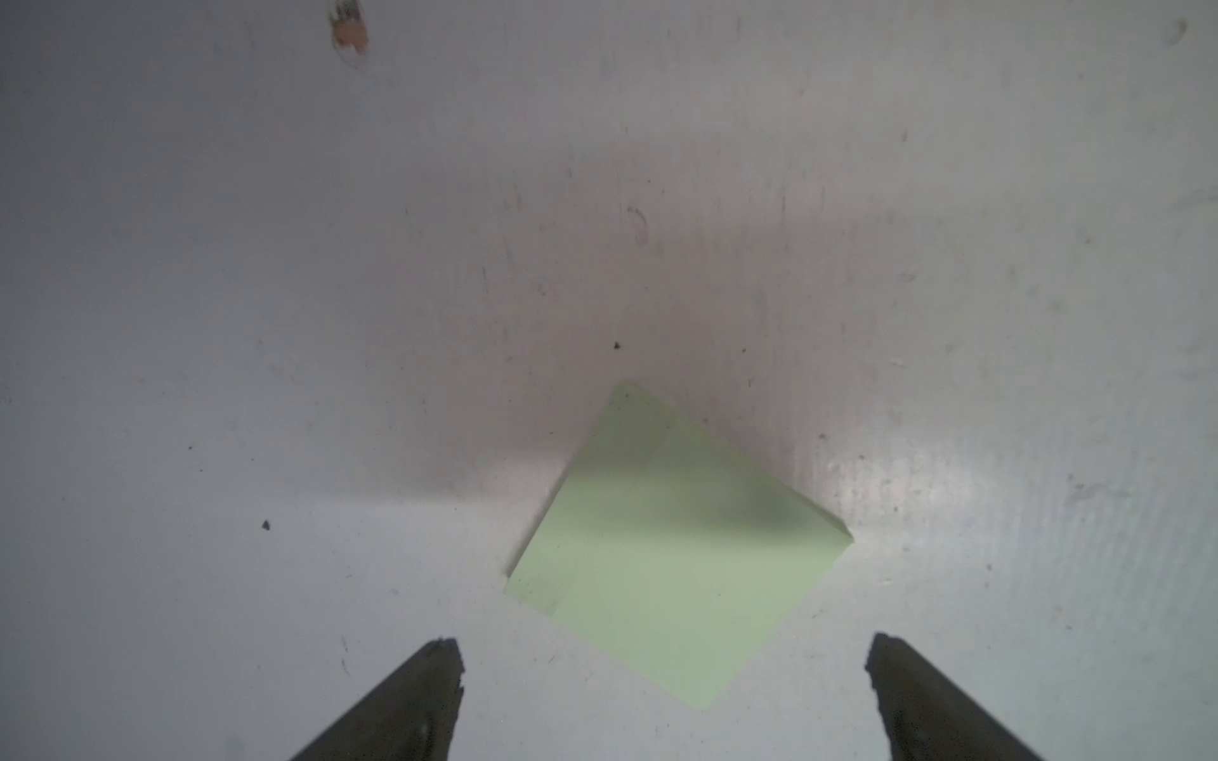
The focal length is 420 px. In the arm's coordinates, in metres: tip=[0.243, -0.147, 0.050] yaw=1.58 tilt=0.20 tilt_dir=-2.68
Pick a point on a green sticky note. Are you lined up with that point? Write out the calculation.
Green sticky note: at (674, 553)
Going straight down, the gripper lands at: (648, 533)
Gap right in the image ≈ 0.008 m
Gap up in the image ≈ -0.006 m
Image right, in the arm's axes = (cos(yaw), sin(yaw)) = (cos(1.58), sin(1.58)) = (-0.009, 1.000)
Image up, in the arm's axes = (-sin(yaw), cos(yaw)) = (-1.000, -0.009)
Move = gap right · image right + gap up · image up = 0.008 · (-0.009, 1.000) + (-0.006) · (-1.000, -0.009) = (0.006, 0.008) m
Goal = tip + move = (0.243, -0.147) + (0.006, 0.008) = (0.249, -0.139) m
Distance to move = √(0.006² + 0.008²) = 0.010 m
Lined up (within 0.02 m)? 0.010 < 0.02, so yes
